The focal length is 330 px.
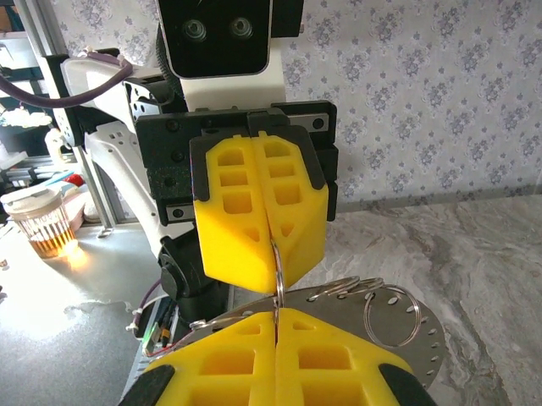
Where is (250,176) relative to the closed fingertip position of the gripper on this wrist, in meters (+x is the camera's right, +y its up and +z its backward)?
(-0.009, 0.046, -0.033)

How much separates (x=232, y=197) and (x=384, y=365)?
0.077m

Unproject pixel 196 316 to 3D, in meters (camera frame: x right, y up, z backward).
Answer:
(-0.103, -0.154, -0.448)

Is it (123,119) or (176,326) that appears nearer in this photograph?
(123,119)

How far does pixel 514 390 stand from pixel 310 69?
0.573 metres

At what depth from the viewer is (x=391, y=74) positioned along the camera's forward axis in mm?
645

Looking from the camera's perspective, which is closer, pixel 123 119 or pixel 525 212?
pixel 123 119

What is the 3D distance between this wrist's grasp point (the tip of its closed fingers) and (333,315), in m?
0.067

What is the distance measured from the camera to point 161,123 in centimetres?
15.3

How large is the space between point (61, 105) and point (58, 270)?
0.488 m

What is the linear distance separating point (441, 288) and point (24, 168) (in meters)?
1.223

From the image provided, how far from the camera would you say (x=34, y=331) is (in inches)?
19.52

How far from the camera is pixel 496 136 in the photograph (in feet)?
2.361

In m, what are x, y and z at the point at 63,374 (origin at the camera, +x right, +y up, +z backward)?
(-0.274, -0.225, -0.430)

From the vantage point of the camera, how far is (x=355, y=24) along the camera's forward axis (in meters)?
0.600

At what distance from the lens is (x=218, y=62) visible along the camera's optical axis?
13.7cm

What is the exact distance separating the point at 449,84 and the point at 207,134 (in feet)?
2.214

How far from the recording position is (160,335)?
469 mm

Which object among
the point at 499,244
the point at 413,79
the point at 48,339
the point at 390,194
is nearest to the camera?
the point at 48,339

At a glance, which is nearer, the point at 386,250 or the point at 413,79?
the point at 386,250

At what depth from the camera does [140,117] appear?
0.155 metres

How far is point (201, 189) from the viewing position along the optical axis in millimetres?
121

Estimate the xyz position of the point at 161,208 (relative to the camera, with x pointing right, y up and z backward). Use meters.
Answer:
(-0.061, -0.003, -0.182)

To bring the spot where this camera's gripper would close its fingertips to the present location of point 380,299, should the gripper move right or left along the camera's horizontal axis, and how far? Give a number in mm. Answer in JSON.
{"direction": "right", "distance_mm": 49}

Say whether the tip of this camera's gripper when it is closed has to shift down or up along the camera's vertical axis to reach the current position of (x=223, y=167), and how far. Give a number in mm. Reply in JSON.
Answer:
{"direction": "up", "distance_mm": 49}

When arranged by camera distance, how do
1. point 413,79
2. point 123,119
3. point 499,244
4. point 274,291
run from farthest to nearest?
point 413,79 > point 499,244 > point 123,119 > point 274,291
